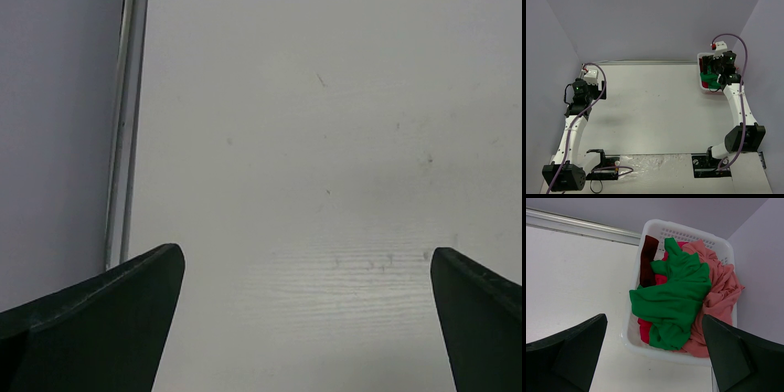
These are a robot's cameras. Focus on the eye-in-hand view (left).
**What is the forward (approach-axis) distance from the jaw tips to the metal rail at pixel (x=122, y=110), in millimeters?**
294 mm.

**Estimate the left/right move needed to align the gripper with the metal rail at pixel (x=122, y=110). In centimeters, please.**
Something like 21.4 cm to the left.

